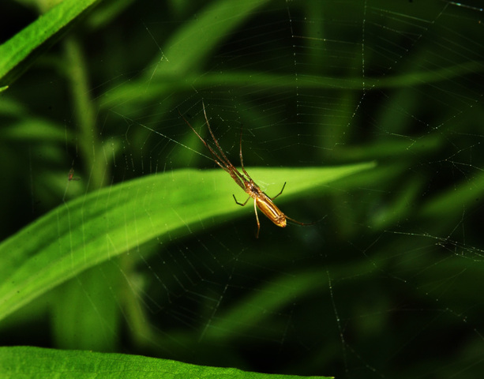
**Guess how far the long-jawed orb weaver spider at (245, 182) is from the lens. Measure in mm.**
88 mm

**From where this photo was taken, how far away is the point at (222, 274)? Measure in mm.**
104 mm

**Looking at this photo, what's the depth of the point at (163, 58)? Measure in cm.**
9 cm

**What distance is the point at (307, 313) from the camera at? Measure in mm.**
102 mm

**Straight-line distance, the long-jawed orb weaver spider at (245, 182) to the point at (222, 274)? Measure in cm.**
2 cm

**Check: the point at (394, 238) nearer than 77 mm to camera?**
no

